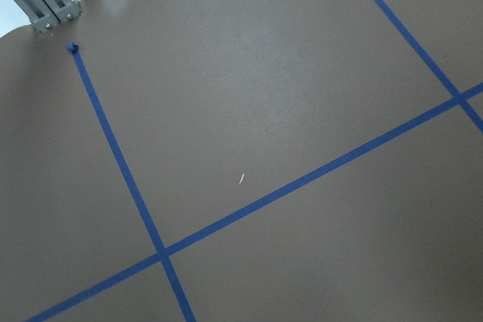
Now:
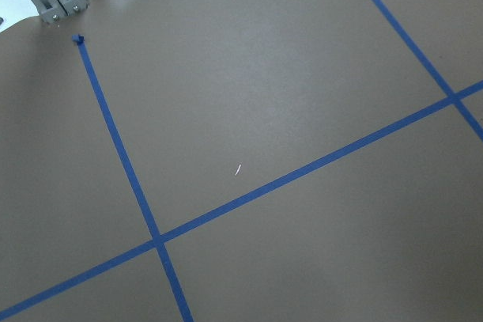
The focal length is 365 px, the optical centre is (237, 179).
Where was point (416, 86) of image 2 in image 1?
[421, 87]
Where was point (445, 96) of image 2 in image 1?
[451, 96]
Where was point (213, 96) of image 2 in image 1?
[213, 103]
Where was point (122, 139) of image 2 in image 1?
[121, 150]
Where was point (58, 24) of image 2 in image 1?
[52, 33]
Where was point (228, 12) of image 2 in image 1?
[226, 15]
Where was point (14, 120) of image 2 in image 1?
[10, 134]
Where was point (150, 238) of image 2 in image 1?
[154, 252]
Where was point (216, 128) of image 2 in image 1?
[218, 136]
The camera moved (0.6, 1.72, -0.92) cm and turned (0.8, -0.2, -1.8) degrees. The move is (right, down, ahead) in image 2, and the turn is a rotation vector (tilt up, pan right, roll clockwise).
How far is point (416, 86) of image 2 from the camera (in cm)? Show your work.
Match in image 1: (421, 87)
Lens distortion: small
Without the rotation = (421, 87) rotated by (-0.8, 0.2, 1.8) degrees = (425, 98)
Shift in y = 98 − 86 = 12 px
Pixels from centre = 98 − 179 = -81 px
Depth = (focal length × move down − pixels from centre × move ahead) / shift = (365 × 1.72 − (-81) × (-0.92)) / 12 = (627.8 − 74.52) / 12 = 553.28 / 12 = 46.1 cm
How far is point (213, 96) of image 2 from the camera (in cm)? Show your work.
Match in image 1: (213, 103)
Lens distortion: small
Without the rotation = (213, 103) rotated by (-0.8, 0.2, 1.8) degrees = (217, 108)
Shift in y = 108 − 96 = 12 px
Pixels from centre = 108 − 179 = -71 px
Depth = (focal length × move down − pixels from centre × move ahead) / shift = (365 × 1.72 − (-71) × (-0.92)) / 12 = (627.8 − 65.32) / 12 = 562.48 / 12 = 46.9 cm
